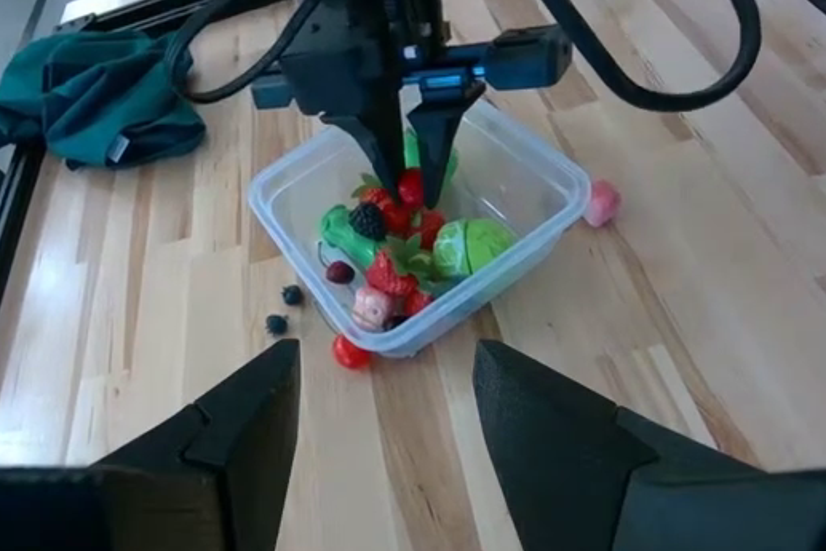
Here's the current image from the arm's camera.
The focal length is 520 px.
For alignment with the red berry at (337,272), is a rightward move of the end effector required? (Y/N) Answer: N
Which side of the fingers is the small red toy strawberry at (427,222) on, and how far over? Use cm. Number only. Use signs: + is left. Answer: -4.1
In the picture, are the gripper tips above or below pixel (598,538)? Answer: above
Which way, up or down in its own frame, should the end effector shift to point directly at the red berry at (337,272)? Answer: down
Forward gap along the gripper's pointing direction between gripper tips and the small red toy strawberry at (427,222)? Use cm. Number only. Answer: 24.5
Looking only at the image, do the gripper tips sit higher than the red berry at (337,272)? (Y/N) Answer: N
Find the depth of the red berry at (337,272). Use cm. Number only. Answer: 36.2
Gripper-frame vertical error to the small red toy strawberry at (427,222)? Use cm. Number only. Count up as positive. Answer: -3.0
